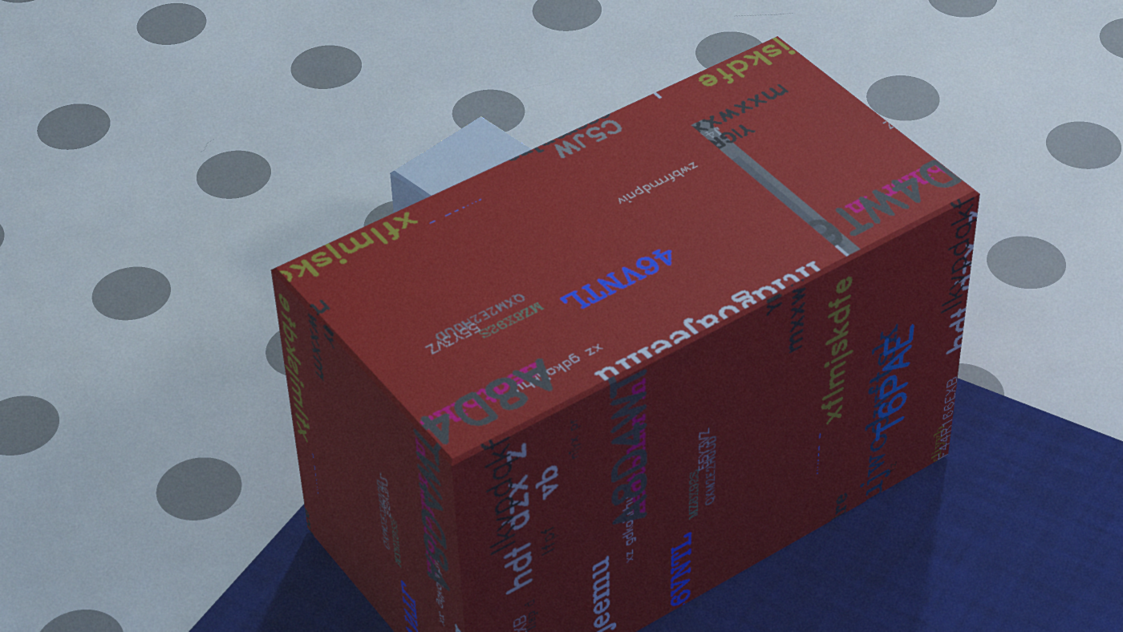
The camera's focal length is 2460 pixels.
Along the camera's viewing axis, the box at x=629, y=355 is 18 inches out.
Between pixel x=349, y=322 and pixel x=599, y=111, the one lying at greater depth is pixel x=599, y=111.
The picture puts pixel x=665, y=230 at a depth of 19 inches.
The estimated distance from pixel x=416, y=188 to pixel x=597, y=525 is 5 inches.
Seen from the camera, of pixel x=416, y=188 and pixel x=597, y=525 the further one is pixel x=416, y=188.
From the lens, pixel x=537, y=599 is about 19 inches away.
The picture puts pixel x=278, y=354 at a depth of 23 inches.
